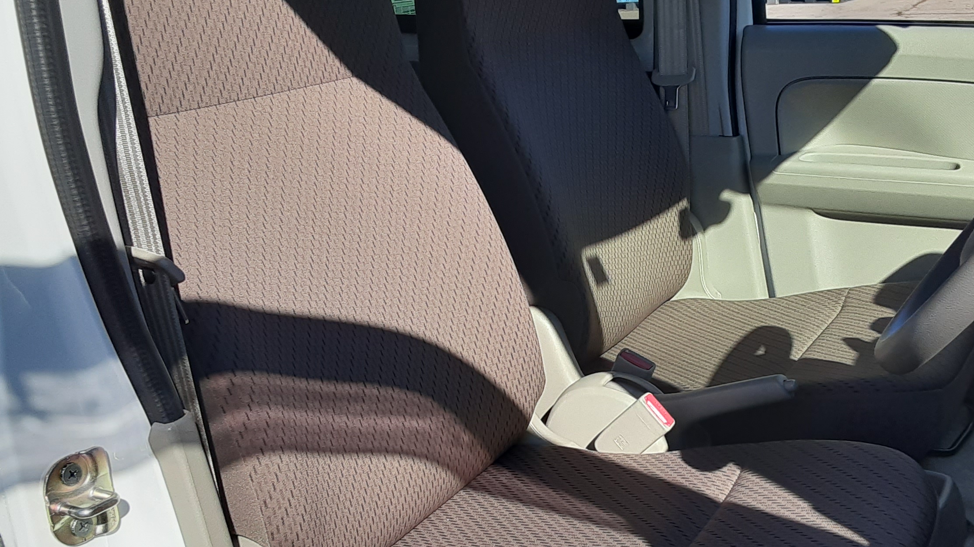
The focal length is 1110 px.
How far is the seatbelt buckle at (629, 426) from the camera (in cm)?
132.8
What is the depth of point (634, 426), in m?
1.315
